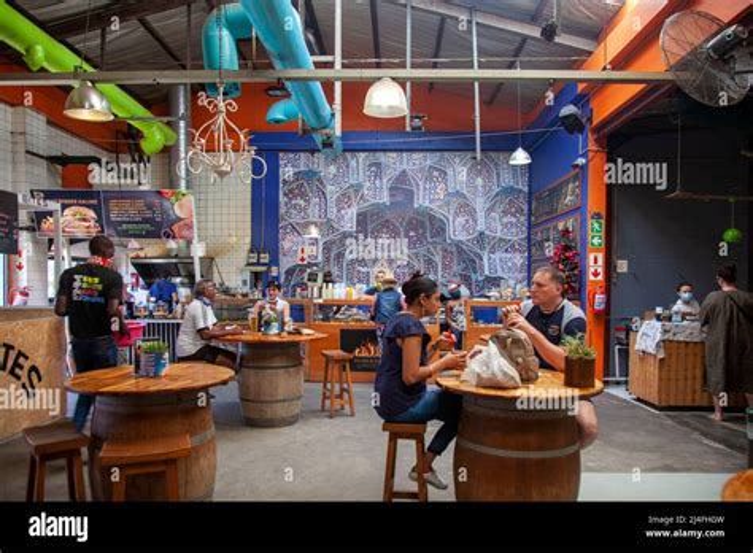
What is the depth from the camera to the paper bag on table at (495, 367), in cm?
256.6
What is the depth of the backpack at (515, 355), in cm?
270.9
